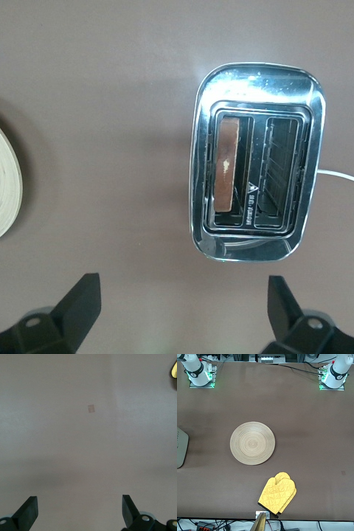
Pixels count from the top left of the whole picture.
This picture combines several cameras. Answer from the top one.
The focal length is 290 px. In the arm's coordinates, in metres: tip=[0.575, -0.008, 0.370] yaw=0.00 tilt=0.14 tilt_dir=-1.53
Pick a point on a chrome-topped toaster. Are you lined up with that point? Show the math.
Chrome-topped toaster: at (257, 88)
Going straight down, the gripper lands at: (194, 187)
Error right in the image: about 0.073 m
Error up in the image: about 0.115 m
Image right, in the arm's axes = (cos(yaw), sin(yaw)) = (cos(0.00), sin(0.00)) = (1.000, 0.000)
Image up, in the arm's axes = (-sin(yaw), cos(yaw)) = (0.000, 1.000)
Move = error right * image right + error up * image up = 0.073 * (1.000, 0.000) + 0.115 * (0.000, 1.000) = (0.073, 0.115) m
New position = tip + move = (0.575, -0.008) + (0.073, 0.115) = (0.648, 0.107) m
Length of the move = sqrt(0.073^2 + 0.115^2) = 0.136 m
Lined up (within 0.02 m)? 0.136 >= 0.02, so no
